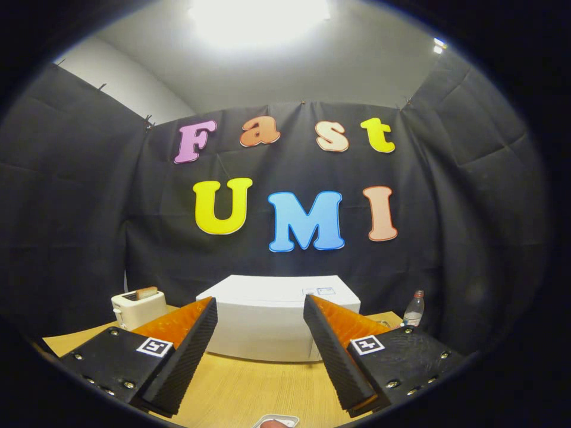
**Question:** How far does the spot at (274,334) sit from the spot at (279,366), in metres? Answer in a sentence.
**Answer:** The distance from the spot at (279,366) to the spot at (274,334) is 0.143 m.

**Question:** Is the spot at (147,236) more distant from the camera than 0.42 m? Write 1 for yes and 0 for no.
**Answer:** 1

**Question:** At which pixel can you see the toaster, and how far away, in metres?
**Answer:** (137,307), 0.407 m

**Question:** At which pixel can you see a bottle, and how far away, in metres?
**Answer:** (413,309), 0.406 m

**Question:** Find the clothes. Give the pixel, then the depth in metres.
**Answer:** I can't see the clothes here.

